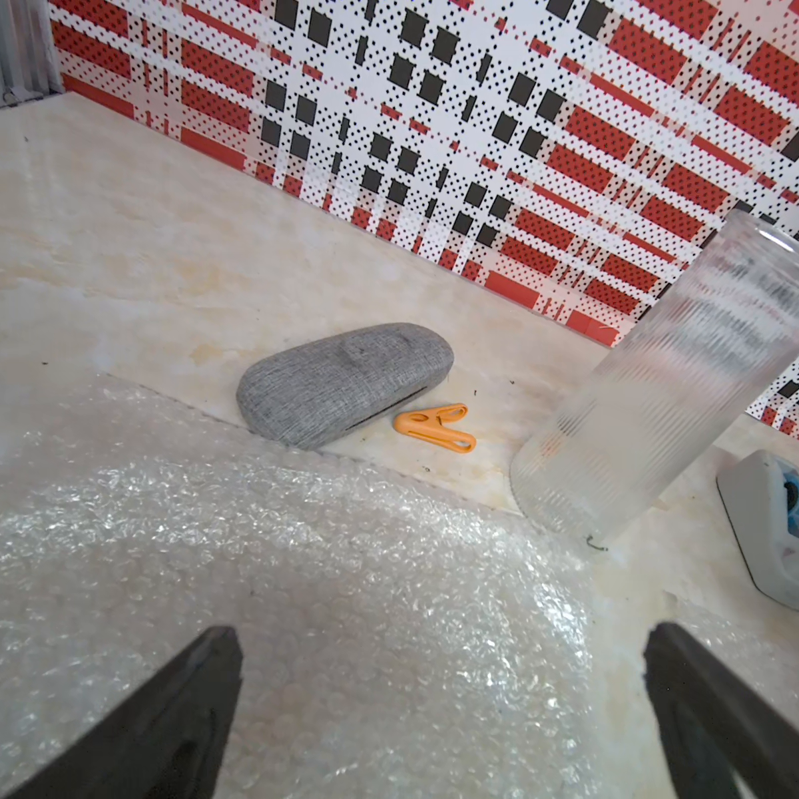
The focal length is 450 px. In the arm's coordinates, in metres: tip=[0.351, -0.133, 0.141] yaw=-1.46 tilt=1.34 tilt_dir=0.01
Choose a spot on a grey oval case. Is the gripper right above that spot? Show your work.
Grey oval case: pixel (324, 387)
Where the gripper would land: (305, 778)
Offset right in the image ≈ -0.032 m, ignoring height (the point only appears right of the landing spot because of the viewpoint)
Offset up in the image ≈ 0.163 m
Image right, in the arm's axes = (cos(yaw), sin(yaw)) = (cos(-1.46), sin(-1.46)) = (0.111, -0.994)
Image up, in the arm's axes = (-sin(yaw), cos(yaw)) = (0.994, 0.111)
Move = offset right * image right + offset up * image up = -0.032 * (0.111, -0.994) + 0.163 * (0.994, 0.111) = (0.158, 0.050) m
Target = tip + move = (0.351, -0.133) + (0.158, 0.050) = (0.509, -0.083) m
Length of the move = sqrt(0.158^2 + 0.050^2) = 0.166 m
Lined up (within 0.02 m)? 0.166 >= 0.02, so no
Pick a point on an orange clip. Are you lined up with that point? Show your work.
Orange clip: pixel (417, 423)
Where the gripper would land: (305, 778)
Offset right in the image ≈ 0.036 m
Offset up in the image ≈ 0.184 m
Image right, in the arm's axes = (cos(yaw), sin(yaw)) = (cos(-1.46), sin(-1.46)) = (0.111, -0.994)
Image up, in the arm's axes = (-sin(yaw), cos(yaw)) = (0.994, 0.111)
Move = offset right * image right + offset up * image up = 0.036 * (0.111, -0.994) + 0.184 * (0.994, 0.111) = (0.187, -0.015) m
Target = tip + move = (0.351, -0.133) + (0.187, -0.015) = (0.538, -0.148) m
Length of the move = sqrt(0.187^2 + (-0.015)^2) = 0.188 m
Lined up (within 0.02 m)? 0.188 >= 0.02, so no
